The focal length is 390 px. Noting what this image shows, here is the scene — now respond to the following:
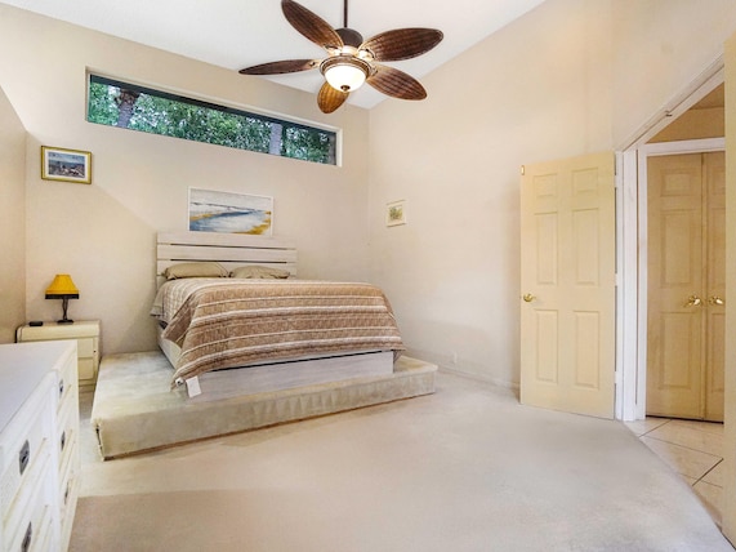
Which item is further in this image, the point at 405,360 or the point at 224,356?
the point at 405,360

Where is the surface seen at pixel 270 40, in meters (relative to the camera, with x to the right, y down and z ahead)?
(-1.03, -2.49, 4.13)

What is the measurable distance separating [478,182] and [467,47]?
1523mm

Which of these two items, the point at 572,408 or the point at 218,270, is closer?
the point at 572,408

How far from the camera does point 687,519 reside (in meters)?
1.66

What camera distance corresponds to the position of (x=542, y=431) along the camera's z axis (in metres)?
2.64

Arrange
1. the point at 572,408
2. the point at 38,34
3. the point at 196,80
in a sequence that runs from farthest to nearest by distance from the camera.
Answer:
the point at 196,80, the point at 38,34, the point at 572,408

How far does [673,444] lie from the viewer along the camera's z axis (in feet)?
8.15

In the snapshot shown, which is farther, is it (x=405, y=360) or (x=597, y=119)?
(x=405, y=360)

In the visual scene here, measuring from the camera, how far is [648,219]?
3.14 meters

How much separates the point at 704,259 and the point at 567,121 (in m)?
1.57

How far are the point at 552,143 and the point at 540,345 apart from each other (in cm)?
179

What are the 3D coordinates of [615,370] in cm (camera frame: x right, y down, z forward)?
(189, 73, 288)

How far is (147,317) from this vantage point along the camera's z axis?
4.24 m

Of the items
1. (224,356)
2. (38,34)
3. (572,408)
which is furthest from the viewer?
(38,34)

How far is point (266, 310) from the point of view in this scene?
106 inches

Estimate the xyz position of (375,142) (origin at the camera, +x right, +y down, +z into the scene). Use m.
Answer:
(0.12, -1.94, 5.62)

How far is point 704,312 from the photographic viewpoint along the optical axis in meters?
2.99

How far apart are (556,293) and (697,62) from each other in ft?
5.68

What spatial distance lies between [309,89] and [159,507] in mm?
4924

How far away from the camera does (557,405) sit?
3.08 metres

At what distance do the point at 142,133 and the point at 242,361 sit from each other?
10.3 ft

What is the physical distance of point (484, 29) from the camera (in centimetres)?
389
